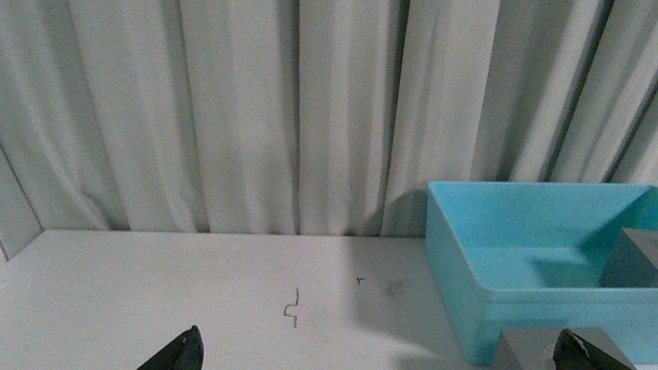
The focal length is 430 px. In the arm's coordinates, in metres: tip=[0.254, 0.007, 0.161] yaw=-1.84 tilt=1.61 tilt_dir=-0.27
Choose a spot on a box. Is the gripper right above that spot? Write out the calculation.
Box: at (493, 291)
Spot straight below the gripper: below the image
Gap right in the image ≈ 0.137 m
Gap up in the image ≈ 0.229 m
Image right, in the arm's axes = (cos(yaw), sin(yaw)) = (cos(-1.84), sin(-1.84)) = (-0.266, -0.964)
Image up, in the arm's axes = (-sin(yaw), cos(yaw)) = (0.964, -0.266)
Move = gap right × image right + gap up × image up = 0.137 × (-0.266, -0.964) + 0.229 × (0.964, -0.266) = (0.184, -0.193) m
Goal = tip + move = (0.254, 0.007) + (0.184, -0.193) = (0.438, -0.186) m
Distance to move = √(0.184² + (-0.193)²) = 0.267 m
Lined up (within 0.02 m)? 0.267 ≥ 0.02, so no
